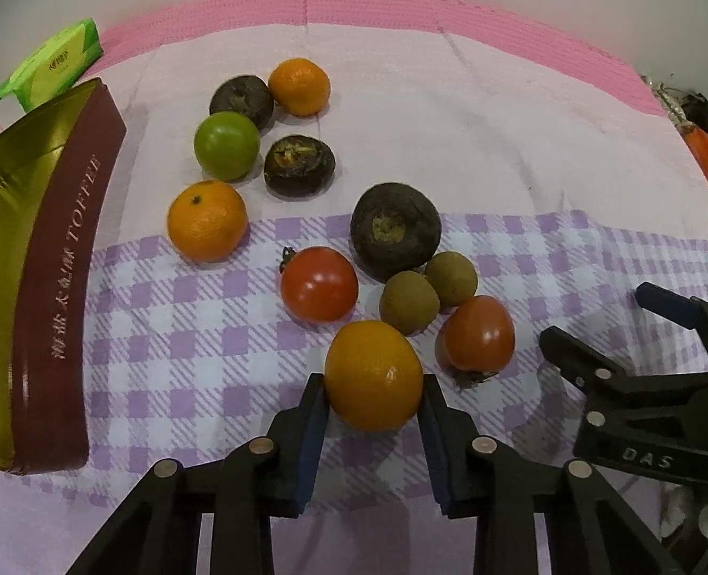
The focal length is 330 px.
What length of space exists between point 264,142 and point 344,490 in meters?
0.190

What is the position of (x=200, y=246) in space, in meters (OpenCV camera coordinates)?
(-0.067, -0.018, 0.131)

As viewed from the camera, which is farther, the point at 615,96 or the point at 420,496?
the point at 615,96

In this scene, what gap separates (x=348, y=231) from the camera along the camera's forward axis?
16.1 centimetres

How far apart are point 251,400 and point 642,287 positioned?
9.87 inches

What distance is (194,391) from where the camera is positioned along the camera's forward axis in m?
0.126

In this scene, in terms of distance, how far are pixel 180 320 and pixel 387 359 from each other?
0.097 meters

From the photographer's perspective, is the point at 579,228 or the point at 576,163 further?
the point at 576,163

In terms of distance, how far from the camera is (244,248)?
15.3 cm

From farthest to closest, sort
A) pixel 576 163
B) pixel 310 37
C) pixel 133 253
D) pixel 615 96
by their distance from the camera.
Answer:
pixel 615 96 → pixel 310 37 → pixel 576 163 → pixel 133 253

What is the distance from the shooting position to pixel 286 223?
158 millimetres

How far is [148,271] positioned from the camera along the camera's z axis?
142 millimetres

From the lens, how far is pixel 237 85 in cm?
16.1

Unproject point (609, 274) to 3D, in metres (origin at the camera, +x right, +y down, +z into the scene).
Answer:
(0.164, -0.010, 0.165)

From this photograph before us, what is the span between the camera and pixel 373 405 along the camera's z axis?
101 millimetres

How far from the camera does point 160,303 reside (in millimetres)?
138

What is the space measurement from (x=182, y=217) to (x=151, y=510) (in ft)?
0.372
